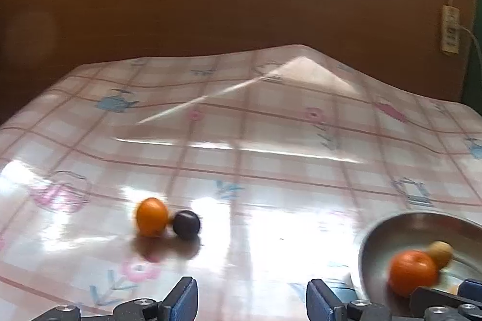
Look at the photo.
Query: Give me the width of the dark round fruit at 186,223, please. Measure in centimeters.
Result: 2 centimeters
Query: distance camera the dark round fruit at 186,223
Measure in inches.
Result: 10 inches
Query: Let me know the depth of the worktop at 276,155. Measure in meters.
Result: 0.38 meters
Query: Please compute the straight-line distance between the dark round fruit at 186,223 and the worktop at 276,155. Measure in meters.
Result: 0.15 meters
